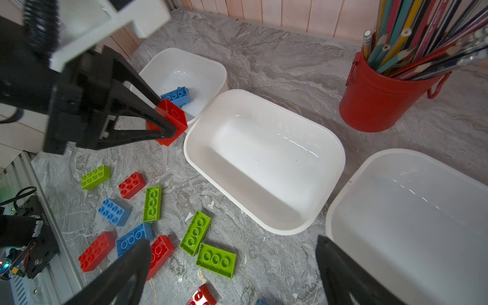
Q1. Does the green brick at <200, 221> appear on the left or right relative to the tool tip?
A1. left

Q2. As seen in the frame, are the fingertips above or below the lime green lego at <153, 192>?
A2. below

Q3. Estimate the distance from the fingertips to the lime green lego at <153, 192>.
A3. 31.8 centimeters

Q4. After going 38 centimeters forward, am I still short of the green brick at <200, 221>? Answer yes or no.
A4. no

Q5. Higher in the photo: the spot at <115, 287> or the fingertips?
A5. the fingertips

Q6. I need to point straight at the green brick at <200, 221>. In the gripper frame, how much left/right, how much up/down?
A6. 6.4 centimeters to the left; 16.0 centimeters down

